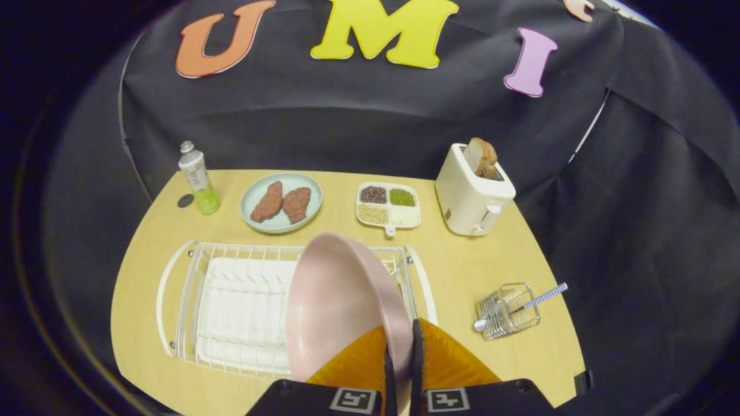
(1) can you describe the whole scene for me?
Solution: a gripper with orange fingers holds a pink dish above a white wire dish rack on a light wood-coloured table. around it are a bottle, a plate with two brown pieces of food, a divided dish, a toaster with bread and a small wire holder. behind the table is a black cloth with big colourful letters on it.
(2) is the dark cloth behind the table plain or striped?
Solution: plain
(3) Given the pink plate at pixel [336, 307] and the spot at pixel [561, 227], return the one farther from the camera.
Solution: spot at pixel [561, 227]
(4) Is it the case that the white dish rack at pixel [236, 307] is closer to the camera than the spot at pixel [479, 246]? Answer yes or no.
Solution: Yes
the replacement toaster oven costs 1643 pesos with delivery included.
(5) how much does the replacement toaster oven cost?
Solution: 1643 pesos
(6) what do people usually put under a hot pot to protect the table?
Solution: a trivet
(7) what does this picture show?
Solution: a gripper is holding a pink dish over a white rack on a table with food and kitchen items.
